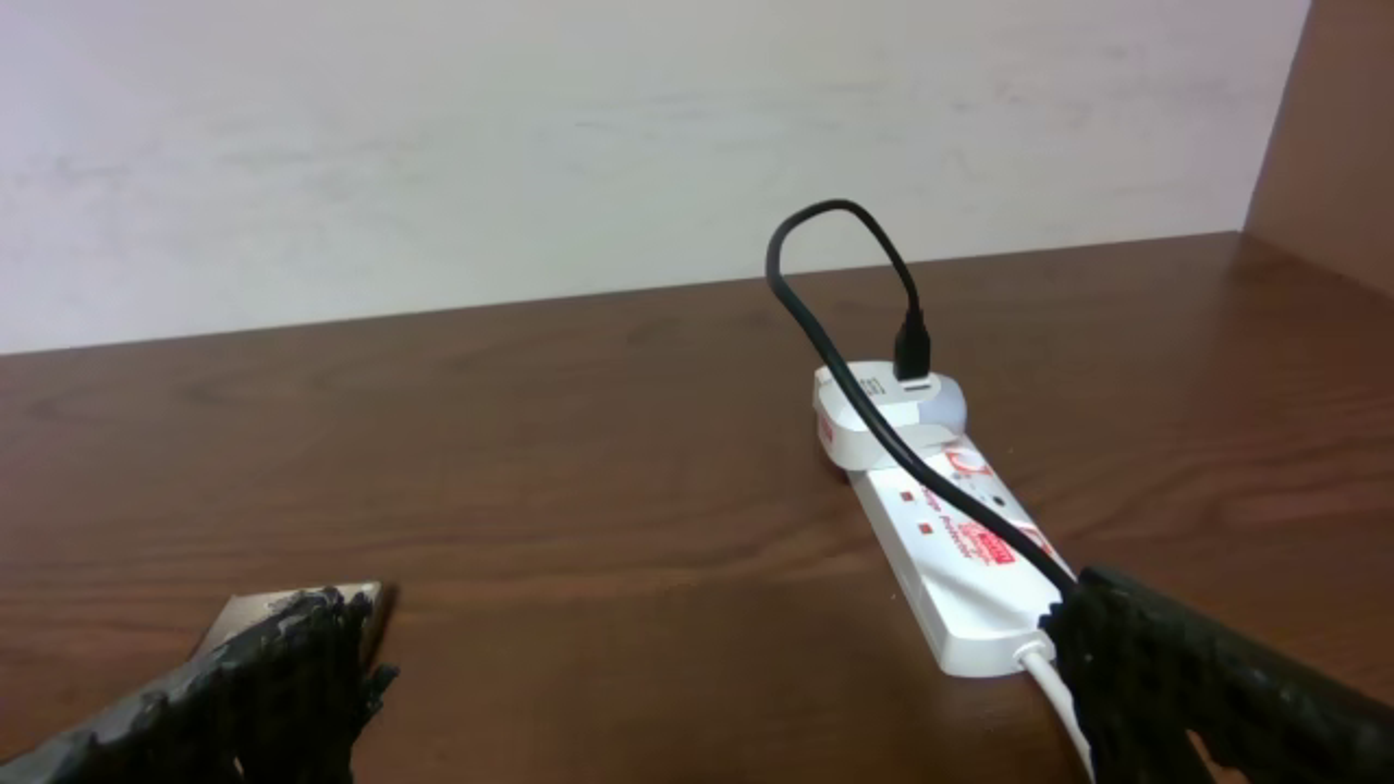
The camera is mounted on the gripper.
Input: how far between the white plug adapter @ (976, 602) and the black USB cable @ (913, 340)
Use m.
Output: 0.123 metres.
